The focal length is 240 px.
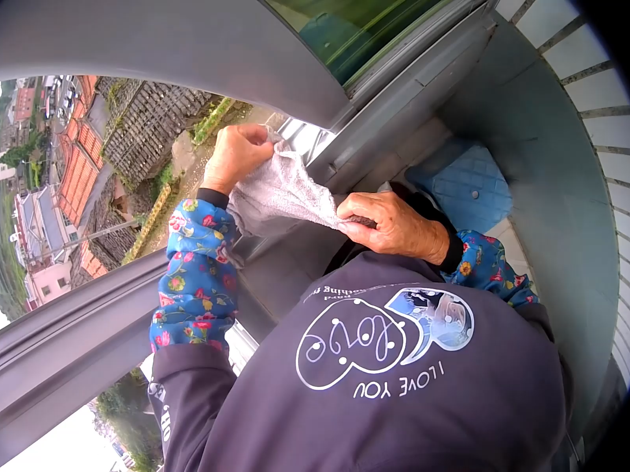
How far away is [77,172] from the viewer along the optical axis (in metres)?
4.72

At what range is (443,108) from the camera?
2.765 ft

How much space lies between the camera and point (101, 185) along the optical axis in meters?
5.20

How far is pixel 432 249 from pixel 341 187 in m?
0.83

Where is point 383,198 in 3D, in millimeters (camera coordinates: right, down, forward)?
(77, -42, 265)

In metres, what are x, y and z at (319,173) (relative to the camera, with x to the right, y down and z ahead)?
(0.008, -0.094, 0.360)

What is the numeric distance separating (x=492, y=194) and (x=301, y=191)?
666 millimetres

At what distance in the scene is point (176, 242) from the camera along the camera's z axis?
281 millimetres

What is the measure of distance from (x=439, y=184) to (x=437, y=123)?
0.45 meters

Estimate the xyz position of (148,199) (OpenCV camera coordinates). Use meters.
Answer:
(-5.517, -1.274, 6.696)

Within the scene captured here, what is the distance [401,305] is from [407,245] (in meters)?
0.09

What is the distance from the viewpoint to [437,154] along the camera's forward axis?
3.354 ft

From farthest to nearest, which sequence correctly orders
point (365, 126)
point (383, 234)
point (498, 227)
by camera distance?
point (498, 227)
point (365, 126)
point (383, 234)

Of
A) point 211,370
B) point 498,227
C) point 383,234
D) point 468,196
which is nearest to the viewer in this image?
point 211,370

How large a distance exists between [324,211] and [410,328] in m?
0.19

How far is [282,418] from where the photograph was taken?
0.454 ft

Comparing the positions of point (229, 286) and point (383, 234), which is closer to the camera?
point (383, 234)

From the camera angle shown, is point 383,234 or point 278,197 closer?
point 383,234

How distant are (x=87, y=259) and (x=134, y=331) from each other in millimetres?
8736

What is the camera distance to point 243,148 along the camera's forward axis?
0.32 metres

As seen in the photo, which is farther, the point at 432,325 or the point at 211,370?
the point at 211,370

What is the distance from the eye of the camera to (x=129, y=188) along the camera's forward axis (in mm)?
5932

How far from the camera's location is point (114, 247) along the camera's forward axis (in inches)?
227.76
